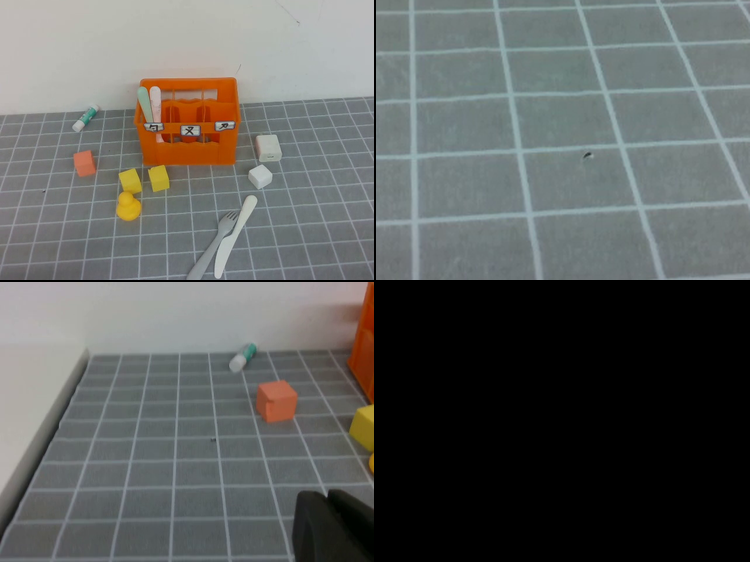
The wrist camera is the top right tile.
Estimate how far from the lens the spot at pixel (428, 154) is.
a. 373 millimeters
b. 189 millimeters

a

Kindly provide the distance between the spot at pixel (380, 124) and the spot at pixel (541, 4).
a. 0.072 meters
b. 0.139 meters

b

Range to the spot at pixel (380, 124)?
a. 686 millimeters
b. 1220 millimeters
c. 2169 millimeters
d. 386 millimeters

d

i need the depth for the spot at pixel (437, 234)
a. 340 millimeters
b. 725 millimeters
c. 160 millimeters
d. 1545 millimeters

a

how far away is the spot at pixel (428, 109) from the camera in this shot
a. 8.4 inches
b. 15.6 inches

b

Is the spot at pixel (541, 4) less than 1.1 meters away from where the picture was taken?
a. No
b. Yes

b

